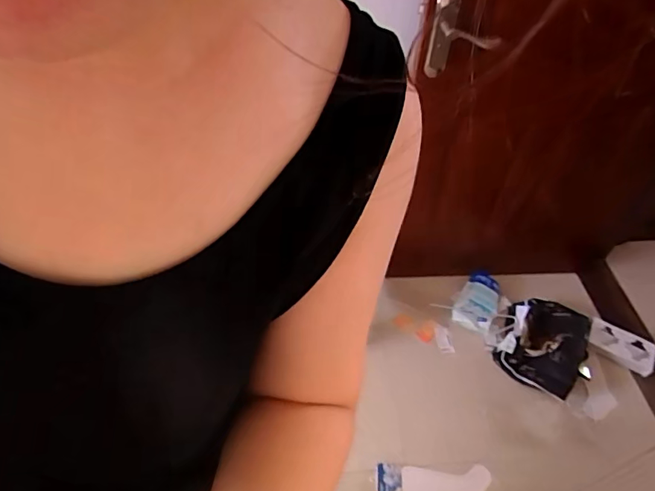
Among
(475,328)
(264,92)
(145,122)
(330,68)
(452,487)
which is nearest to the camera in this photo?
(145,122)

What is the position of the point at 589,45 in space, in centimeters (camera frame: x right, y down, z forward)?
(76.7, -58.5, 136.4)

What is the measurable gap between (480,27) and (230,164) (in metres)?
1.081

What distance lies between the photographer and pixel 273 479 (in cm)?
29.1

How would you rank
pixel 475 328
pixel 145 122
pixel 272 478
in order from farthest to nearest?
pixel 475 328
pixel 272 478
pixel 145 122

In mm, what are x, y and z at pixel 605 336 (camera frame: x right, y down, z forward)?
(973, 318, 1634)

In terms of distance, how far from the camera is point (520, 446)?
1.395 m

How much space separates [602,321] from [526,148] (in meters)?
0.707

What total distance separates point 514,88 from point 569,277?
31.92 inches

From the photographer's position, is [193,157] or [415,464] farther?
[415,464]

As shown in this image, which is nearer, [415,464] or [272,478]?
[272,478]

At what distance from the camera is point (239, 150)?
0.657 ft

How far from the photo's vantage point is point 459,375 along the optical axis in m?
1.551

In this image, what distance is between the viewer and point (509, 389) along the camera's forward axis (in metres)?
1.557

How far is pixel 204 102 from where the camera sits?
18.3cm

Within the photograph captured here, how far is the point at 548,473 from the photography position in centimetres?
134.2

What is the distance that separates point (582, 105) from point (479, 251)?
2.786 ft

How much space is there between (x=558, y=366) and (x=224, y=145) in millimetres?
1620

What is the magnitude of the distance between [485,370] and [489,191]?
0.603 metres

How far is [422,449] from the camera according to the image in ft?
4.544

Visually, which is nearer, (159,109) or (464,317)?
(159,109)

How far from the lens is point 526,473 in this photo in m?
1.332

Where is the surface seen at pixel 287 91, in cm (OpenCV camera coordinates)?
(-1.8, -6.9, 20.9)
